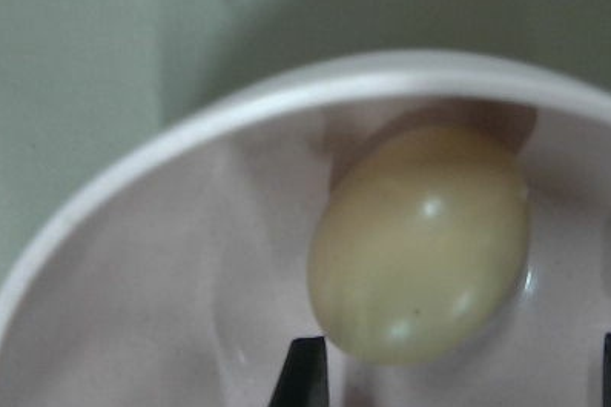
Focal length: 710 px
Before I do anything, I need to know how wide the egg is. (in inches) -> 1.8 inches
